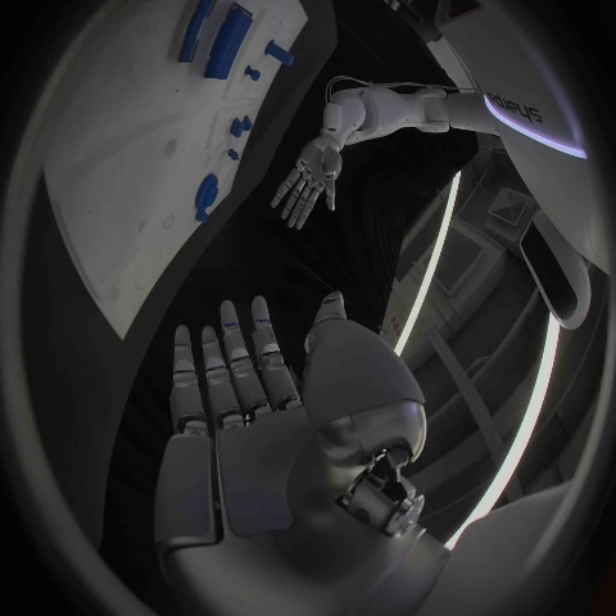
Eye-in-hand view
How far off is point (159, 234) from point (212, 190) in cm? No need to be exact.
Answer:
About 13 cm
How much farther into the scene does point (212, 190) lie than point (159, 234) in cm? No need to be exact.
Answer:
About 8 cm
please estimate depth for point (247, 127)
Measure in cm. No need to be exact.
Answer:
About 24 cm
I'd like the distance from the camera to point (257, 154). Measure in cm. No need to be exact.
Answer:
About 46 cm
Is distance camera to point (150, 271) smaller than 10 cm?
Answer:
No
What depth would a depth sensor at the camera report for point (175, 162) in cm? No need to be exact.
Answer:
About 14 cm
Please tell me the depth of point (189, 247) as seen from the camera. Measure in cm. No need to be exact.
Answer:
About 34 cm
